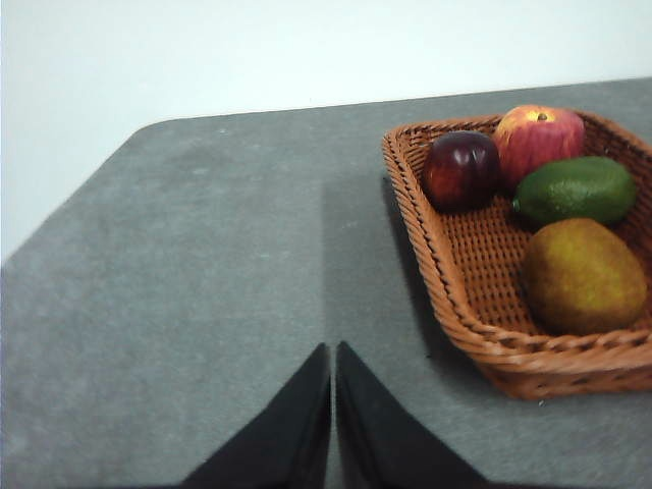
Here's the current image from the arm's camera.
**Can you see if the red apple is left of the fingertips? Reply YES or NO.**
NO

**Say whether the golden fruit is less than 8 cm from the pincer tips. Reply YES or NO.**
NO

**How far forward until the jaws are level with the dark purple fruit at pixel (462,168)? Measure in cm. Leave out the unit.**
25.0

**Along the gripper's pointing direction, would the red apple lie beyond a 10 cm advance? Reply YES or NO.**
YES

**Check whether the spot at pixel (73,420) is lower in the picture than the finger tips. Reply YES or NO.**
YES

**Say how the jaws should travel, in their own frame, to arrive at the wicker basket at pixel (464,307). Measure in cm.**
right by 6.0, down by 3.2, forward by 8.8

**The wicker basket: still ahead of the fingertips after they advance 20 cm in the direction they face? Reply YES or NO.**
NO

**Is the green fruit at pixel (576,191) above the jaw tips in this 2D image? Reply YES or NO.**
YES

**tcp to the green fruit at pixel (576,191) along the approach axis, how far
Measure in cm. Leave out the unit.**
20.7

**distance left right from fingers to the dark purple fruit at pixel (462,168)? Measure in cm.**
right by 9.8

